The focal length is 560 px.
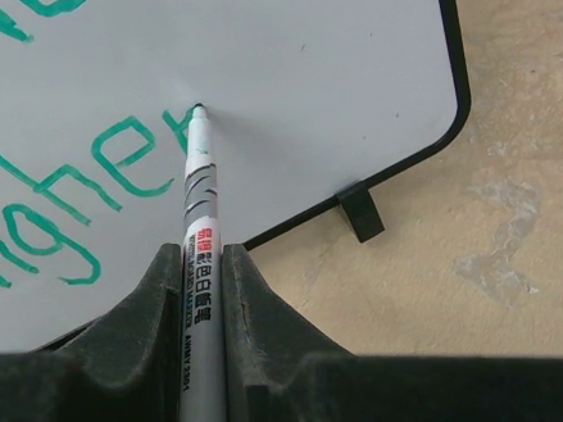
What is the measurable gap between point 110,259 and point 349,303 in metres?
0.113

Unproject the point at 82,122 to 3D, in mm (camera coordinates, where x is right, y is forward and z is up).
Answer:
(-68, 183, 30)

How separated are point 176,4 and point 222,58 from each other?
0.024m

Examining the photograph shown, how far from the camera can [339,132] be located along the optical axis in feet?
0.727

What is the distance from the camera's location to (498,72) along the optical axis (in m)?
0.285

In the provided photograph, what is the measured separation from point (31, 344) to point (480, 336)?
202 mm

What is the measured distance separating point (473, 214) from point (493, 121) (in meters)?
0.047

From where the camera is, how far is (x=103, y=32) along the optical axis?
6.56 inches

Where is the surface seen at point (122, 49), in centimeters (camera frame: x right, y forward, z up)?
(-5.1, 17.2, 5.2)

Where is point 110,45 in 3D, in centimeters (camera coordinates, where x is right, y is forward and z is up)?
(-5.4, 17.0, 5.2)

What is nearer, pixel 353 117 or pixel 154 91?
pixel 154 91

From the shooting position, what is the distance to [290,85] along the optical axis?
0.660 ft

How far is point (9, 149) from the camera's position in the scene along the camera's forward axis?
180 mm

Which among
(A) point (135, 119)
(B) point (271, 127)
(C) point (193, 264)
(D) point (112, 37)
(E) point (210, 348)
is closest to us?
(E) point (210, 348)

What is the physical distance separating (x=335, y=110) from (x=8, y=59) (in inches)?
4.60

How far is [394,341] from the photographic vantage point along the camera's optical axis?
265 millimetres

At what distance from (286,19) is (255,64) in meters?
0.018

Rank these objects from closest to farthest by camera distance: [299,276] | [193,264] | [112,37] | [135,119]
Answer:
[193,264] < [112,37] < [135,119] < [299,276]

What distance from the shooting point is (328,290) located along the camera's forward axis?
0.886 feet

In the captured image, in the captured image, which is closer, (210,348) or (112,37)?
(210,348)

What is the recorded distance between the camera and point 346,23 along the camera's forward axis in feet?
0.633

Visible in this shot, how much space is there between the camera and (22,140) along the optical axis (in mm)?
180

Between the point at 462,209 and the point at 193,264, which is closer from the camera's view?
the point at 193,264
